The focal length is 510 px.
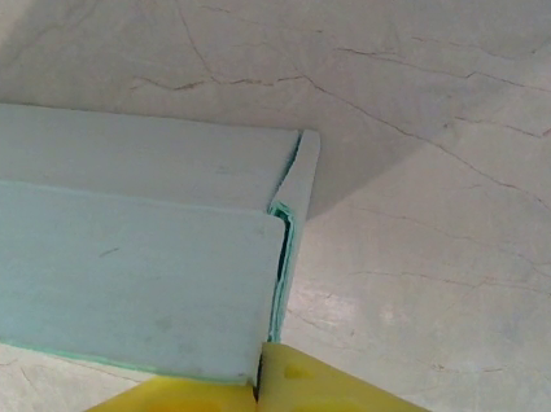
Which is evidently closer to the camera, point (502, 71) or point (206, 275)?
point (206, 275)

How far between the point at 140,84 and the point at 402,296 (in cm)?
13.8

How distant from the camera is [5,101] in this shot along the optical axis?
0.21m

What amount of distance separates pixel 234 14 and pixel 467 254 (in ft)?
0.43

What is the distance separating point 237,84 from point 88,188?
4.05 inches

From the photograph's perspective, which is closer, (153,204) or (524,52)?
(153,204)

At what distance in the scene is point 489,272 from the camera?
20.8cm

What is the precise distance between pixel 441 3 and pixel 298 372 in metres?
0.15

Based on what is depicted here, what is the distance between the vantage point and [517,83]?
0.611 feet

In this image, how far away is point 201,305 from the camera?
8.3cm

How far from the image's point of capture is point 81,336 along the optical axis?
7.7 cm

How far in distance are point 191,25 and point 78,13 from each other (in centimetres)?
4.7

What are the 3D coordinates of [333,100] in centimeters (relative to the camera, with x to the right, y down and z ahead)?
(2.2, -4.1, 19.5)

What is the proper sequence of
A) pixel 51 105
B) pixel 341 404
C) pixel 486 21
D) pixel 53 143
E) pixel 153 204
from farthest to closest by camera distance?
1. pixel 51 105
2. pixel 486 21
3. pixel 53 143
4. pixel 153 204
5. pixel 341 404

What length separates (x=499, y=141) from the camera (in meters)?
0.19

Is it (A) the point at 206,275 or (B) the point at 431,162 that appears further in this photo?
(B) the point at 431,162

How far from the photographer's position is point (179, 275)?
0.09m

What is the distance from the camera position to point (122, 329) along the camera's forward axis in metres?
0.08

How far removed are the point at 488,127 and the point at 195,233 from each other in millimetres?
138

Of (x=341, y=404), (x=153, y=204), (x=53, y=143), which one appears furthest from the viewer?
(x=53, y=143)

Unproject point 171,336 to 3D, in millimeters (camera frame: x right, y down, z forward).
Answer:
(-16, 20, 78)

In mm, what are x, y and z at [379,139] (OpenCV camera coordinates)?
(40, -26, 198)

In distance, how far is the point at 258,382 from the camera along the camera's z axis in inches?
3.04
